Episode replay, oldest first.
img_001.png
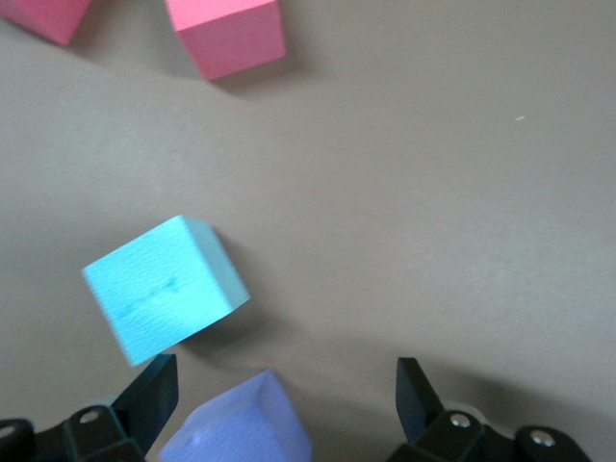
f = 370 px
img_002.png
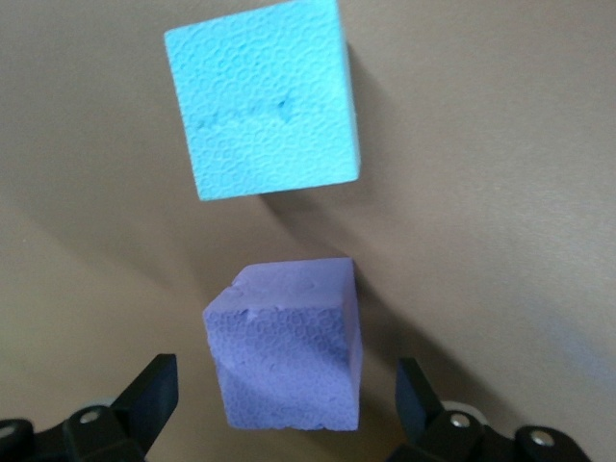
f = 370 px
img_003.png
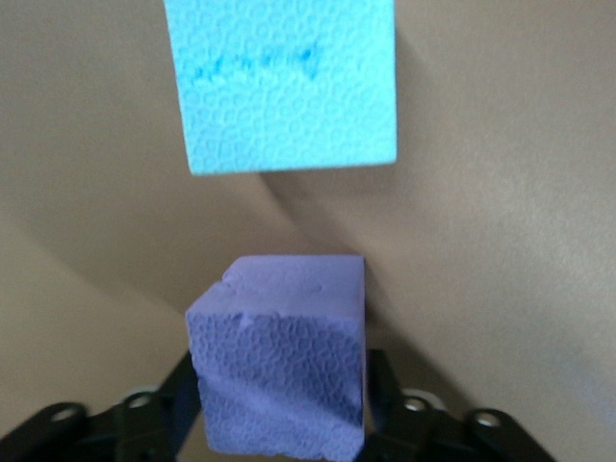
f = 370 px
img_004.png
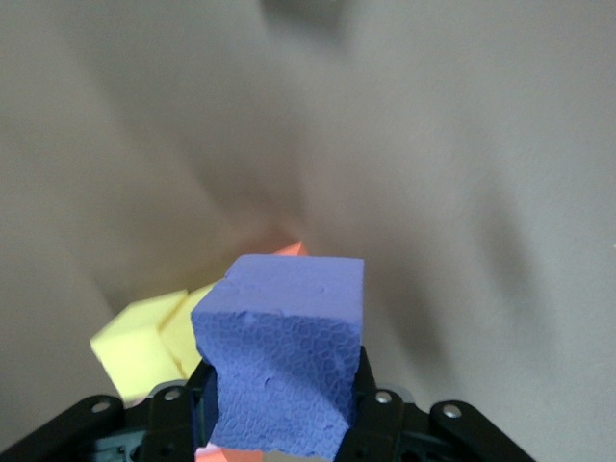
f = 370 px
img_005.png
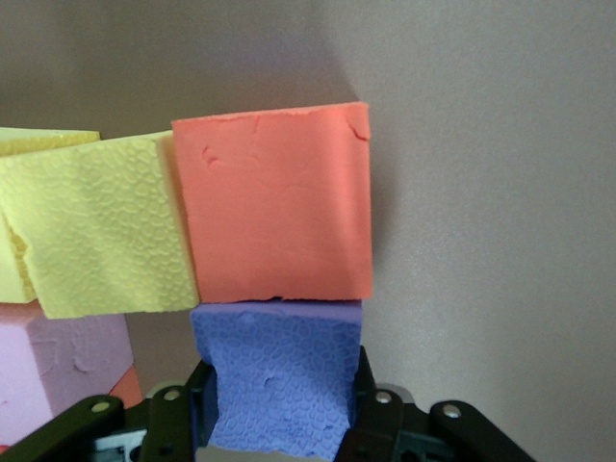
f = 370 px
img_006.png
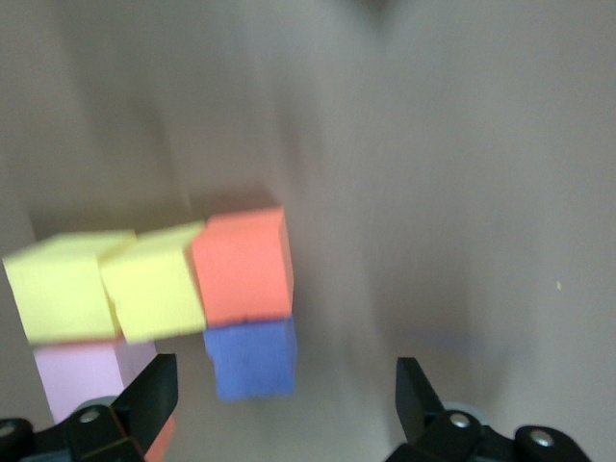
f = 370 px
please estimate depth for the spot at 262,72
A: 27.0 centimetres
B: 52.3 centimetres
A
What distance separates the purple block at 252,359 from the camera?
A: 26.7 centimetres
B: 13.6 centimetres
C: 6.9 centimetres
A
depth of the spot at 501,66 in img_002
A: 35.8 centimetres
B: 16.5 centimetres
B
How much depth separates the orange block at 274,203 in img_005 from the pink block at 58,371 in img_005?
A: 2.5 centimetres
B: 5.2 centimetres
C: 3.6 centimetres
C
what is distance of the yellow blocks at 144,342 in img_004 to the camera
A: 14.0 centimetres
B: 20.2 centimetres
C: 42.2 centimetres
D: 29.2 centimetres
D
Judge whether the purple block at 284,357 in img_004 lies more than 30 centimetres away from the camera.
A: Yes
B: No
B
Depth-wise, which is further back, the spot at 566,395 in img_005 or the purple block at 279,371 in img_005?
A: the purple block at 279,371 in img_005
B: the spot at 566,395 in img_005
B
